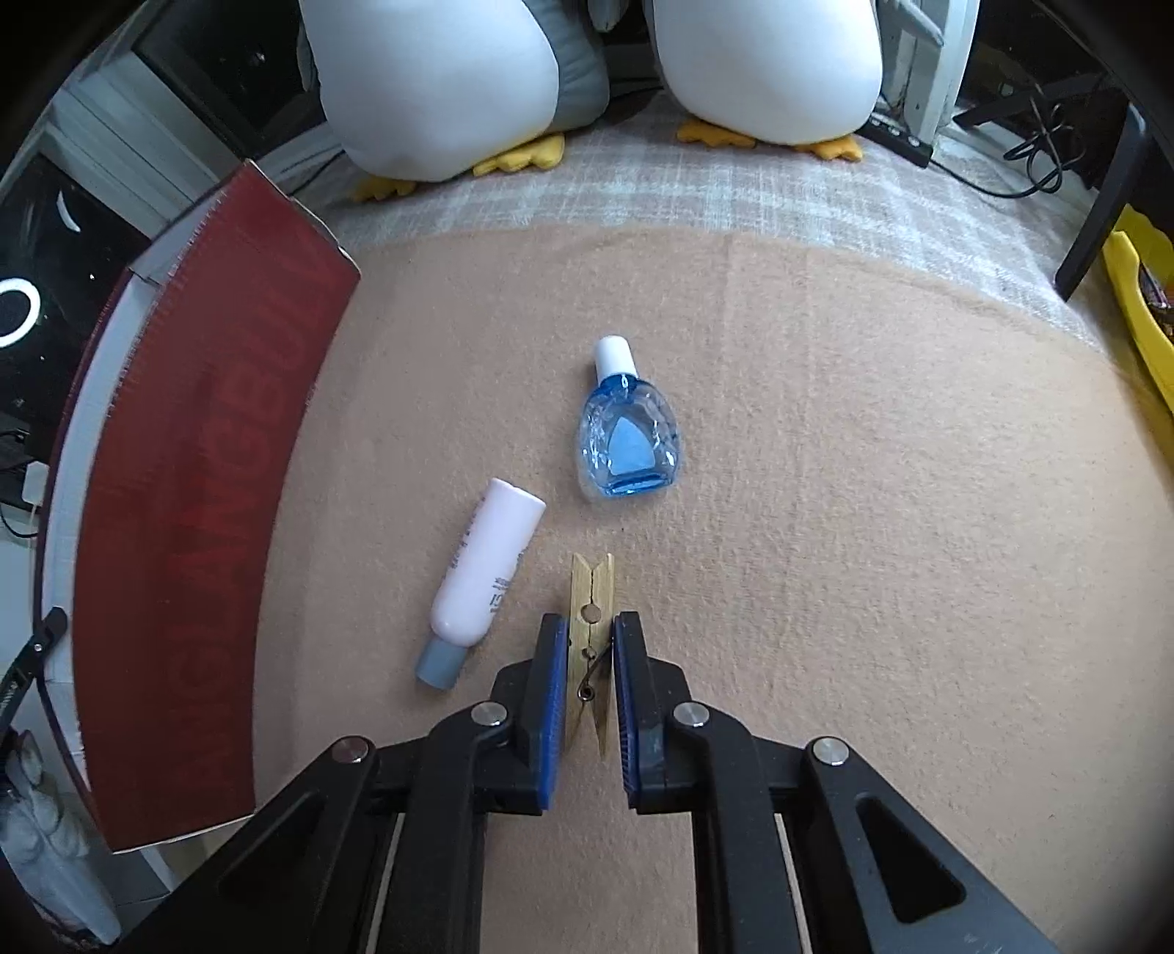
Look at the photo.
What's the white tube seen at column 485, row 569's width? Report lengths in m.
Around 0.020 m, I'd say.

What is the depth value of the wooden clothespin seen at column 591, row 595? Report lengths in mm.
123 mm.

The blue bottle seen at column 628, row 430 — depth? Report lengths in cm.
About 14.2 cm from the camera.

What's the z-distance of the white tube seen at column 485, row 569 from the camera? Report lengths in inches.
Its depth is about 5.2 in.

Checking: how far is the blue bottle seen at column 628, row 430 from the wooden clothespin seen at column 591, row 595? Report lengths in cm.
Close to 5.3 cm.

